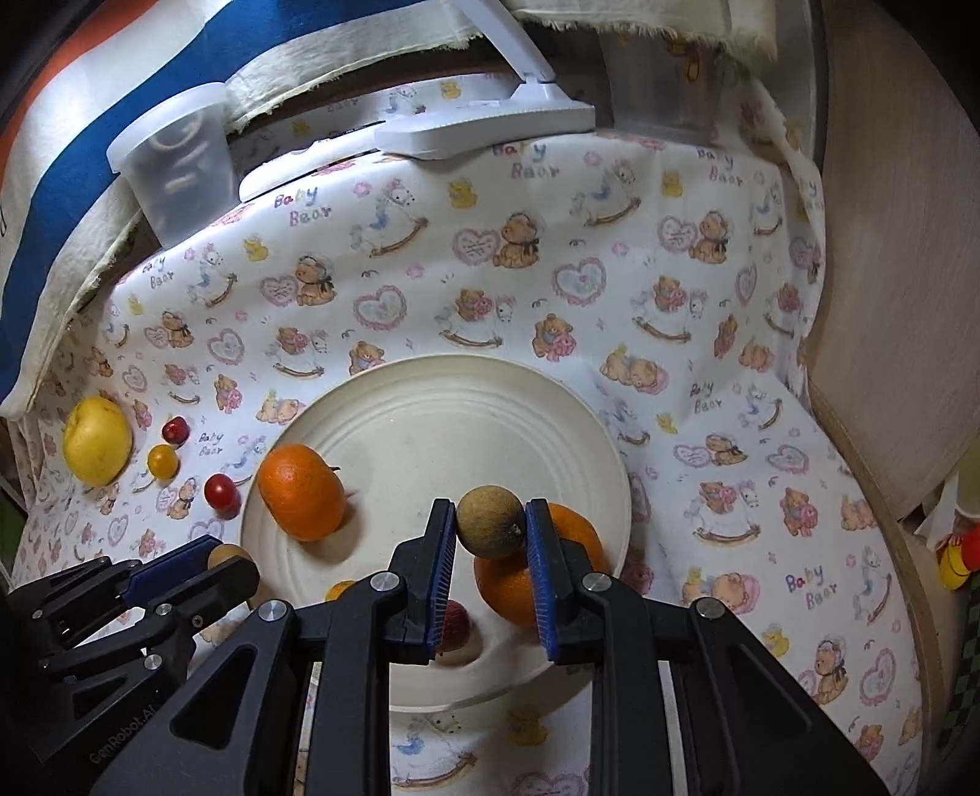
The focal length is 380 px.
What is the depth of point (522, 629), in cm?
13.6
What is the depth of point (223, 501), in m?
0.189
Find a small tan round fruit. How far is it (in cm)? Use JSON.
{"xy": [488, 512], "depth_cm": 11.4}
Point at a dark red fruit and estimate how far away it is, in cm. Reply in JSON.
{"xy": [457, 620], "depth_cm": 12.7}
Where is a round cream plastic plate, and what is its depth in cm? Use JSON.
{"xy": [413, 432], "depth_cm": 21.9}
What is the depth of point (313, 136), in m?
0.226
